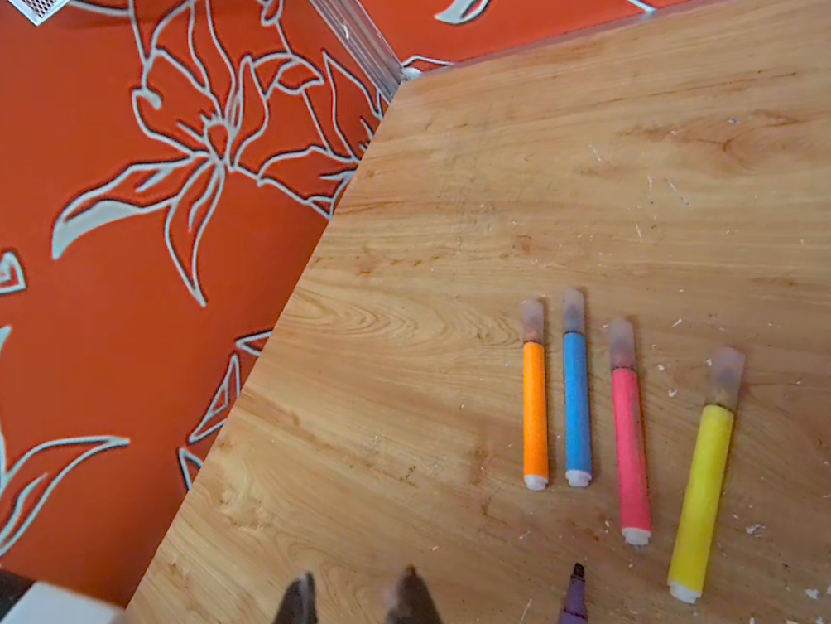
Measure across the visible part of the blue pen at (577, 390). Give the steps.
True span ≈ 13.5 cm
Edges: (577, 289), (578, 486)
Span in the image = sqrt((578 - 577)^2 + (486 - 289)^2) = 197 px
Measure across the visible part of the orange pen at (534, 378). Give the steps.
True span ≈ 13.7 cm
Edges: (534, 299), (536, 490)
Span in the image = sqrt((536 - 534)^2 + (490 - 299)^2) = 191 px
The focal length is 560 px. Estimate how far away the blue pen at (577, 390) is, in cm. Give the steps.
Depth = focal length * true span / span in the image = 560 * 13.5 / 197 = 38.4 cm
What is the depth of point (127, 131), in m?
0.583
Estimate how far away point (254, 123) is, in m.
0.680
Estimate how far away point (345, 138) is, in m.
0.779
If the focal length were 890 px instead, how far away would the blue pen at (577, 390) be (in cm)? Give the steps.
Depth = focal length * true span / span in the image = 890 * 13.5 / 197 = 61.0 cm
